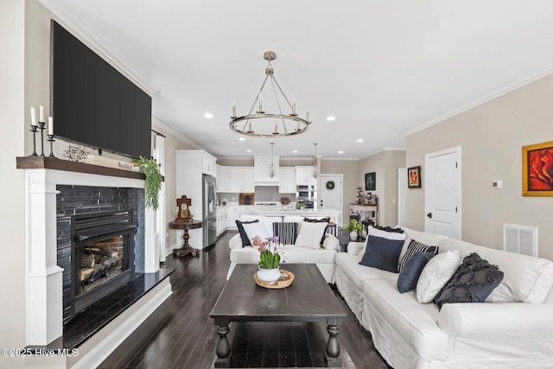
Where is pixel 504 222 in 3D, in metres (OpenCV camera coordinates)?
(2.91, 0.49, 3.33)

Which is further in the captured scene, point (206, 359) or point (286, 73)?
point (286, 73)

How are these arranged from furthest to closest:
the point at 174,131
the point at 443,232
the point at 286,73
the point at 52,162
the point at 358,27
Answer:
the point at 174,131 > the point at 443,232 > the point at 286,73 > the point at 358,27 > the point at 52,162

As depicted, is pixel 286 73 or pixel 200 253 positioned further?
pixel 200 253

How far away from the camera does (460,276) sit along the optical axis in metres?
2.14

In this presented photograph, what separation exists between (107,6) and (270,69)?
1.40 metres

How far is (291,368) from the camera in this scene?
206 centimetres

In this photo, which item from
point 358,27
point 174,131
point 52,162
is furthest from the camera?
point 174,131

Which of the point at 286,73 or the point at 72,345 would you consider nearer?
the point at 72,345

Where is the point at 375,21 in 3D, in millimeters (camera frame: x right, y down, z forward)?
(770, -1271, 2027)

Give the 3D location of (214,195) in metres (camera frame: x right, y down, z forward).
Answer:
(-1.67, 0.30, 7.04)

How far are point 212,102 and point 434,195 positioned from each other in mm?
4150

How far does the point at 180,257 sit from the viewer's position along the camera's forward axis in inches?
215

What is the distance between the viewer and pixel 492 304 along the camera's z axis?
6.15 ft

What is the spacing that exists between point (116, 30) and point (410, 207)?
18.5ft

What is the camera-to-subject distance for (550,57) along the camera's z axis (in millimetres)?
2584

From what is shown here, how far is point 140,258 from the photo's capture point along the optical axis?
3.24 meters

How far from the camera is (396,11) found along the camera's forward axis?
1920 mm

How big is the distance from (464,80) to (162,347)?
4.33 meters

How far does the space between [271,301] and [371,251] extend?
61.7 inches

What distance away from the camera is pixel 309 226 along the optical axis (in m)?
4.34

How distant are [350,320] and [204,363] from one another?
1.59 meters

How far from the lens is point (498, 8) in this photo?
1.88 meters
